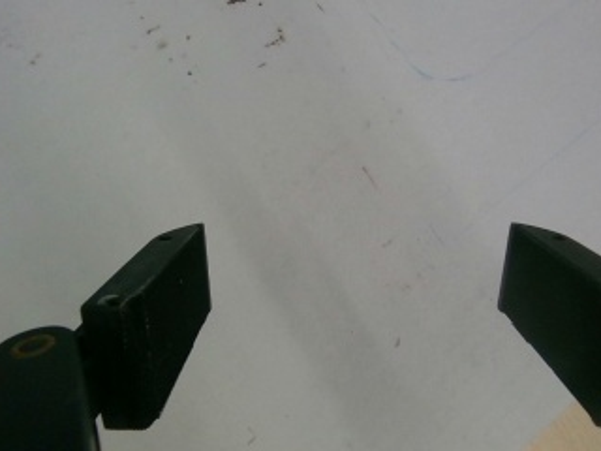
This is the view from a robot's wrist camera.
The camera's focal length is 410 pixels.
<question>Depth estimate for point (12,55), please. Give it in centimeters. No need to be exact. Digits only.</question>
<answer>23</answer>
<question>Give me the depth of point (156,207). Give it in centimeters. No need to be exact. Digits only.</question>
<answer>22</answer>
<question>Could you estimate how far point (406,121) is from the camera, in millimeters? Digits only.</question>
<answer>242</answer>
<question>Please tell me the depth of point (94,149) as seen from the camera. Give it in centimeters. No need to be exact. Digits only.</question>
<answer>22</answer>
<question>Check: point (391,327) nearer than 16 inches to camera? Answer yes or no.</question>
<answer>Yes.</answer>
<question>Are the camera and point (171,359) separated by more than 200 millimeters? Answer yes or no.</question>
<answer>No.</answer>
